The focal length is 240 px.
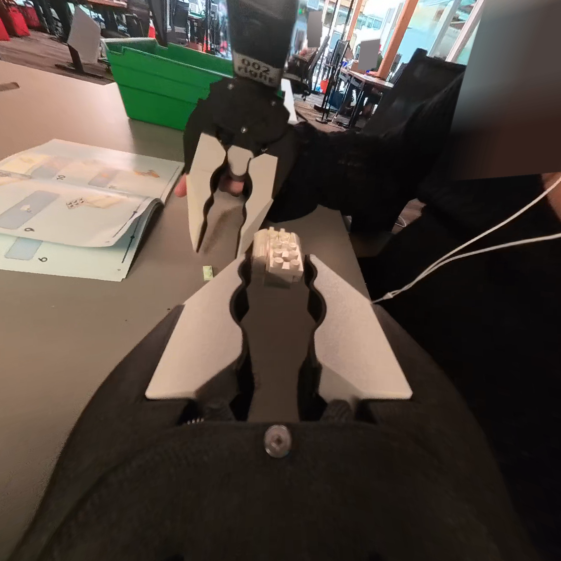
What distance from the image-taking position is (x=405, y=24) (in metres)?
4.334

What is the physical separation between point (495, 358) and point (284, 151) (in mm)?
234

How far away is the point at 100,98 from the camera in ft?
1.577

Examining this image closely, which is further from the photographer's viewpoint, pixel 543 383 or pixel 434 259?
pixel 434 259

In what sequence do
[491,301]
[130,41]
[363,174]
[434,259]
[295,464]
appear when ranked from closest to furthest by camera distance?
[295,464] < [491,301] < [434,259] < [363,174] < [130,41]

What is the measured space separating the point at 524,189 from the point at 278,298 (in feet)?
0.695

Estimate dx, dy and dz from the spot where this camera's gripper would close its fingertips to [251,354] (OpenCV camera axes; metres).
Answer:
(-0.022, 0.071, 0.026)

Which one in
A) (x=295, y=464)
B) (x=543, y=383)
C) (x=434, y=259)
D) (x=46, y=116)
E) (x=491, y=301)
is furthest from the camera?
(x=46, y=116)

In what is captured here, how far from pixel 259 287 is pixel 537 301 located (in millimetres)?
201

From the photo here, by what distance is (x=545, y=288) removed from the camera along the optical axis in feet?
0.499

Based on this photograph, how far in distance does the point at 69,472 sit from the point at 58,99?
0.642m

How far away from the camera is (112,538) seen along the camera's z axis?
0.038 metres

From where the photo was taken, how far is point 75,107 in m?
0.424

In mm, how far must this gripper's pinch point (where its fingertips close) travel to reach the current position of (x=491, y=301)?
162

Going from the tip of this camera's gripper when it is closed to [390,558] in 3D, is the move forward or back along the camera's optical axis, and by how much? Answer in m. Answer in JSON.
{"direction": "back", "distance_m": 0.115}

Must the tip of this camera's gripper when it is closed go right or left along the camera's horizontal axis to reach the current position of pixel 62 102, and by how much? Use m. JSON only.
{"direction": "left", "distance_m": 0.392}

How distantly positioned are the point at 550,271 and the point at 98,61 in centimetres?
548.5

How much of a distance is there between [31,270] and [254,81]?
244 mm

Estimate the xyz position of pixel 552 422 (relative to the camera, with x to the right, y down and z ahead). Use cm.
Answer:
(15.5, 8.1, 13.4)

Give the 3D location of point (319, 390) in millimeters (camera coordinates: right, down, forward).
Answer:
(13, 36, 77)

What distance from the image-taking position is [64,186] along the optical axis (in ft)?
0.724

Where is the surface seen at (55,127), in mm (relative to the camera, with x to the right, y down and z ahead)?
(-337, -230, 353)

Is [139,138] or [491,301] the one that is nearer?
[491,301]

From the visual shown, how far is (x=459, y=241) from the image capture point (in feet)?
0.697

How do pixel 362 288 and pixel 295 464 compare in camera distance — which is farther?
pixel 362 288

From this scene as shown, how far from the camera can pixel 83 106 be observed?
432 millimetres

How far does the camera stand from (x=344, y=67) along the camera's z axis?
4.361 meters
